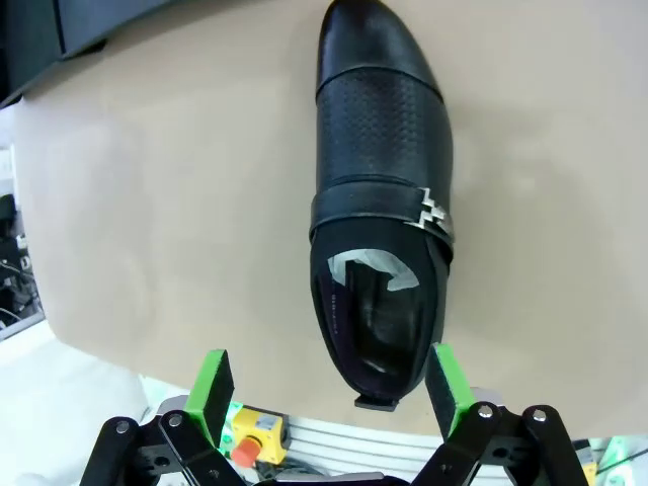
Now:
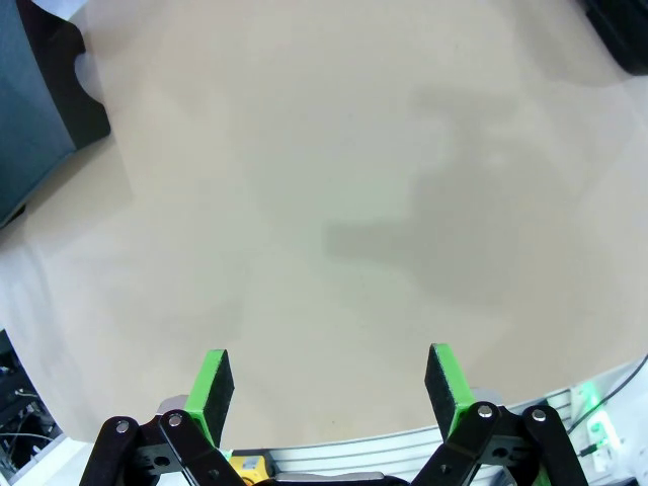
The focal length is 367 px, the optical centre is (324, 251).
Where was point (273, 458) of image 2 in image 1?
[289, 421]
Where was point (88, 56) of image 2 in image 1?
out of view
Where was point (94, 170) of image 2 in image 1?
[234, 20]
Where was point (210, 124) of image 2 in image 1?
[434, 20]
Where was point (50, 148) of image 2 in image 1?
out of view
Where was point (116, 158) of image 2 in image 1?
[276, 14]
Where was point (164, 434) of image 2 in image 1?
on the gripper
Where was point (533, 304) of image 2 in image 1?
out of view
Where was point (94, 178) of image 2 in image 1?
[230, 30]
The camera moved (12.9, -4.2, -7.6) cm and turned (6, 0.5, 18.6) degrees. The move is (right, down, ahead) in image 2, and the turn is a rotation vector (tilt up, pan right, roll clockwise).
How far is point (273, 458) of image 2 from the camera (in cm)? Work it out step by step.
Match in image 1: (289, 421)
Lens distortion: too large to triangulate
Estimated depth ≈ 58.6 cm
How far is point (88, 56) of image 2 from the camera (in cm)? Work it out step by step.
Match in image 1: out of view, so can't triangulate
Estimated depth ≈ 32.3 cm
